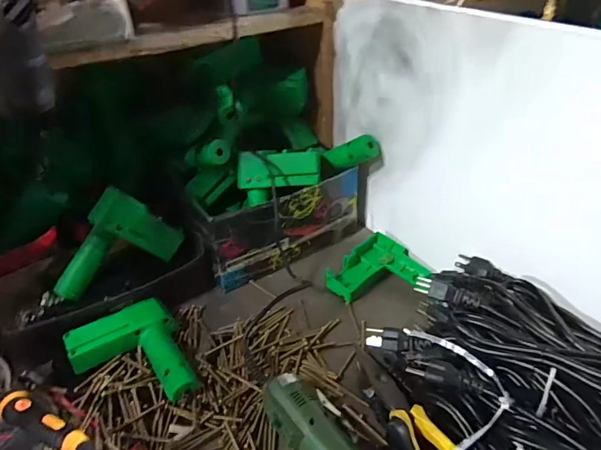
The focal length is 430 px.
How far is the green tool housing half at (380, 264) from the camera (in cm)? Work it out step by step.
Edges: (343, 300), (407, 250)
Actual span ~ 11.3 cm
Span in pixels = sqrt((407 - 343)**2 + (300 - 250)**2) = 81 px
Distance = focal length * actual span / span in pixels = 430 * 11.3 / 81 = 60.0 cm
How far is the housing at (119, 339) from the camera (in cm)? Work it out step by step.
Edges: (72, 369), (177, 325)
Actual span ~ 12.4 cm
Span in pixels = sqrt((177 - 72)**2 + (369 - 325)**2) = 114 px
Distance = focal length * actual span / span in pixels = 430 * 12.4 / 114 = 46.8 cm
